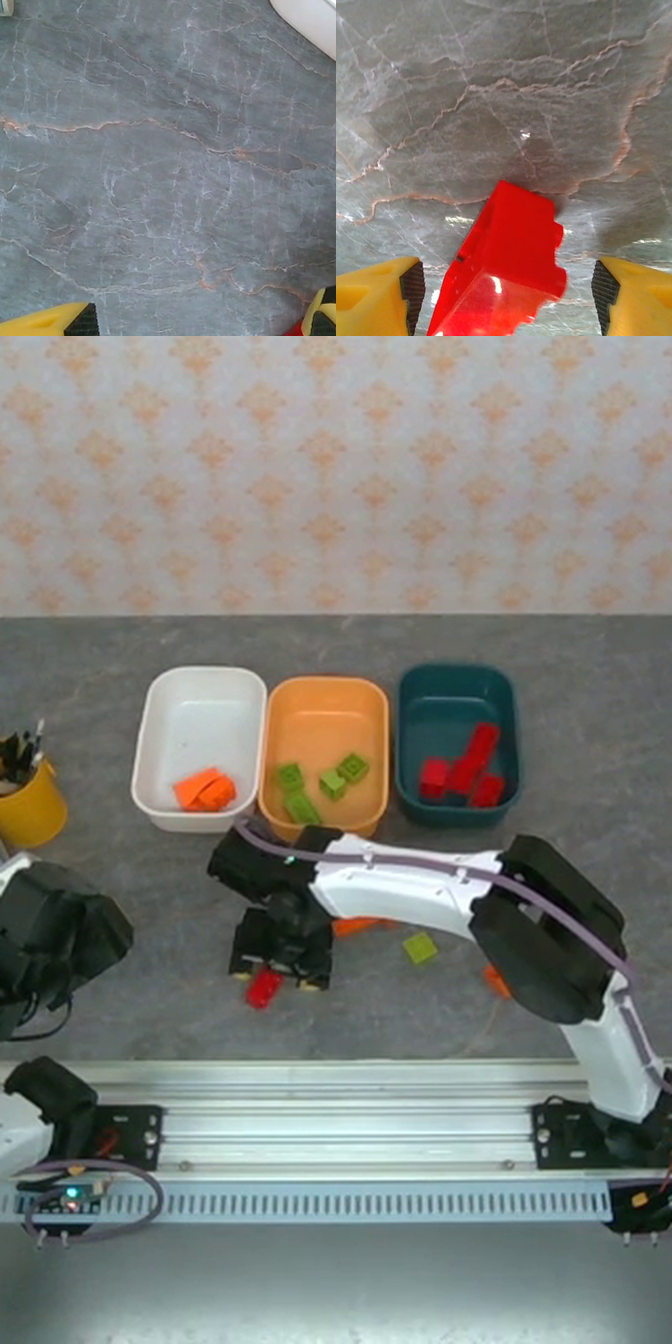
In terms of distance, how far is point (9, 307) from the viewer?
0.797ft

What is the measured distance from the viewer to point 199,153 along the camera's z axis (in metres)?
0.285

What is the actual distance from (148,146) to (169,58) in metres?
0.069

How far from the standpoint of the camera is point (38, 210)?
25.3 centimetres

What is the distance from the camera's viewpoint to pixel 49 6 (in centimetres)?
27.0

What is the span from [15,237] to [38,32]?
0.136 metres

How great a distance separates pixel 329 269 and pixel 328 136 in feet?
0.363

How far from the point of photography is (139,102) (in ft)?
0.912

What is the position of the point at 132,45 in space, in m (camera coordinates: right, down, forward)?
(-0.025, -0.088, 0.281)

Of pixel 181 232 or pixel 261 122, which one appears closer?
pixel 181 232

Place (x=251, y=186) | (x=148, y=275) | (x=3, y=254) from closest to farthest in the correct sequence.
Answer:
(x=3, y=254) < (x=148, y=275) < (x=251, y=186)

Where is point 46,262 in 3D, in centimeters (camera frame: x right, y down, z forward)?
(-7.8, 6.1, 25.1)

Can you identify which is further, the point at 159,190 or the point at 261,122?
the point at 261,122

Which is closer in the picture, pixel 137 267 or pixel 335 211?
pixel 137 267

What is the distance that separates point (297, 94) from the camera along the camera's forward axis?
312 millimetres

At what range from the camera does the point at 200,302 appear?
0.273 meters

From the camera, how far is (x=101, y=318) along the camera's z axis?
0.255 meters

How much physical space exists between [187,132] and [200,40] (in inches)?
2.86

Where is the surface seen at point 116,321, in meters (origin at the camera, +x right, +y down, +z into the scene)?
(-0.034, 0.104, 0.257)

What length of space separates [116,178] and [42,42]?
10.4cm

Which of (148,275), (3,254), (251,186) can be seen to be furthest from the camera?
(251,186)

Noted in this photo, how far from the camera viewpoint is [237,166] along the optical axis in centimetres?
29.1

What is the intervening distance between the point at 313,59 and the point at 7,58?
0.775 ft
